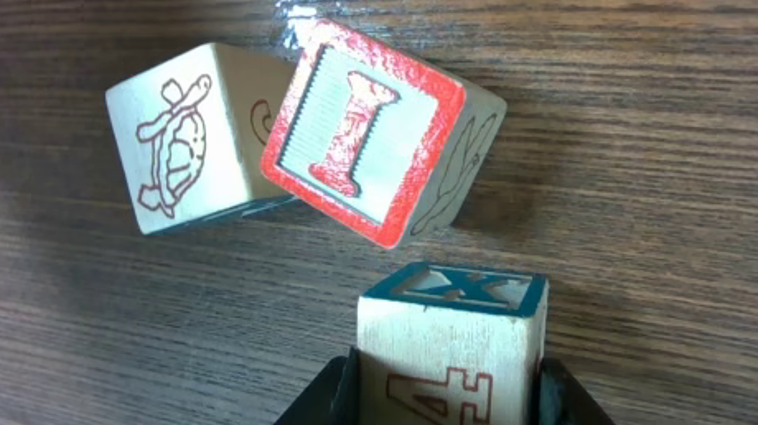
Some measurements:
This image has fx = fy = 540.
Q1. how far the cream wooden cube at column 191, row 107 from gripper fingers
A1. From the fingertips, the distance to the cream wooden cube at column 191, row 107 comes to 6.9 centimeters.

